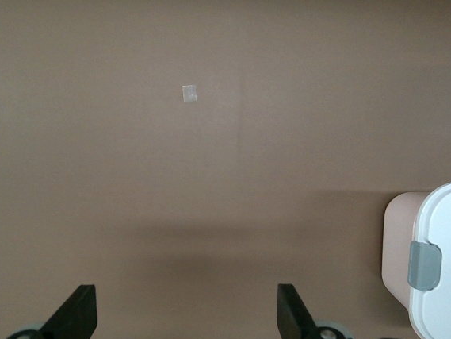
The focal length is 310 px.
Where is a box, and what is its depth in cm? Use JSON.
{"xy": [435, 271], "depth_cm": 42.7}
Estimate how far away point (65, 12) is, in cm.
55.0
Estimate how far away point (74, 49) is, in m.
0.56
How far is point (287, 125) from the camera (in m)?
0.56
